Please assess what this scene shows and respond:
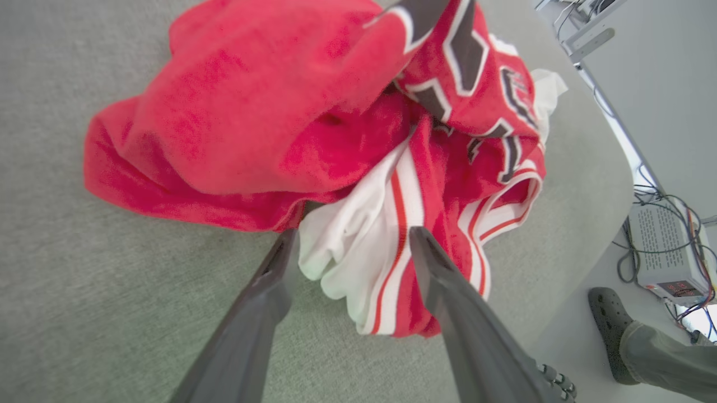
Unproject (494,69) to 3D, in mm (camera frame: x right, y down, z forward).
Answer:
(60, -56, 120)

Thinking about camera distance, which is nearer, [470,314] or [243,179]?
[470,314]

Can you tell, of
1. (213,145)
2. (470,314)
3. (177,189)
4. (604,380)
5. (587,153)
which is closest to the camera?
(470,314)

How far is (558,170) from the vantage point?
0.284 meters

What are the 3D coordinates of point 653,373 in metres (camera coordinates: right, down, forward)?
(0.907, 0.552, 0.776)

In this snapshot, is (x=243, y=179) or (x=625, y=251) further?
(x=625, y=251)

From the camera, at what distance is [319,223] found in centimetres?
11.6

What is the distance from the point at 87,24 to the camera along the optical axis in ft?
0.462

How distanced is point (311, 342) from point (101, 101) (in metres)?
0.161

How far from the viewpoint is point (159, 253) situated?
0.401ft

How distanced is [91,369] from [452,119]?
18.1cm

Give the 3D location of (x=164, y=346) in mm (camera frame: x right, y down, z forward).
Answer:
(-83, 65, 115)

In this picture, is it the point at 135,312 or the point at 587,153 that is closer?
the point at 135,312

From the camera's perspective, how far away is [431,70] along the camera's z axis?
10.6 centimetres

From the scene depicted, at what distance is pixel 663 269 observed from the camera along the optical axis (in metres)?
1.092

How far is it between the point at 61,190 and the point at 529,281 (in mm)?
304

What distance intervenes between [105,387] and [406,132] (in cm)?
16.6

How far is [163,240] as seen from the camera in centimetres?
12.4

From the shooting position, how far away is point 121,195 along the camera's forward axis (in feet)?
0.335

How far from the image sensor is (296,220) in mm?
124

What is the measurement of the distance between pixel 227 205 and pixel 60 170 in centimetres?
7.8

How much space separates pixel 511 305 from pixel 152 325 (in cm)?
23.1

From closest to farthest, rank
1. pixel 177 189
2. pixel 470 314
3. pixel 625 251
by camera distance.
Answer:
pixel 470 314
pixel 177 189
pixel 625 251
